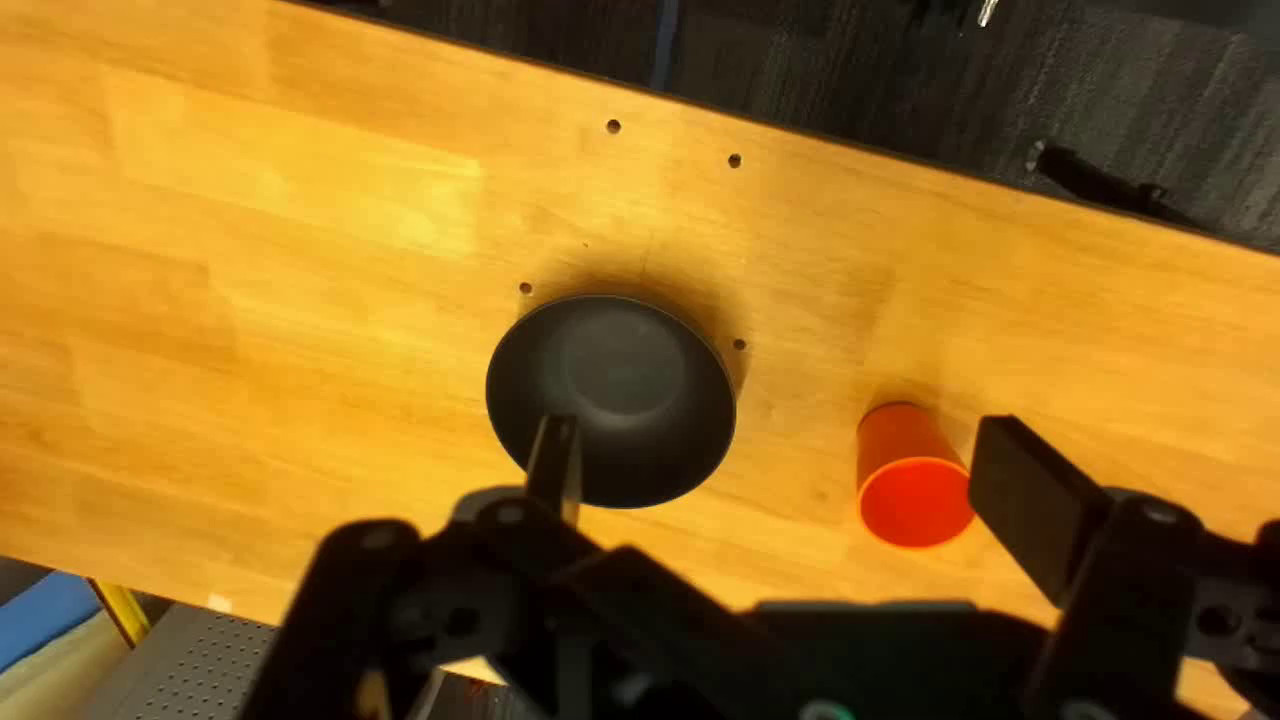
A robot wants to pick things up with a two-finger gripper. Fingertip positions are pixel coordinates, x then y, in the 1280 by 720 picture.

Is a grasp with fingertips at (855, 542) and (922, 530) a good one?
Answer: No

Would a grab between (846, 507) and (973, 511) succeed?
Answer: Yes

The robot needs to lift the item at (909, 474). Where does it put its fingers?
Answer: [[848, 499], [966, 483]]

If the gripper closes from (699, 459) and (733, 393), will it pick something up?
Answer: No

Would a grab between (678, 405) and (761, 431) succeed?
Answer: Yes

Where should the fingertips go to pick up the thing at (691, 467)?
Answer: [[682, 407], [712, 484]]

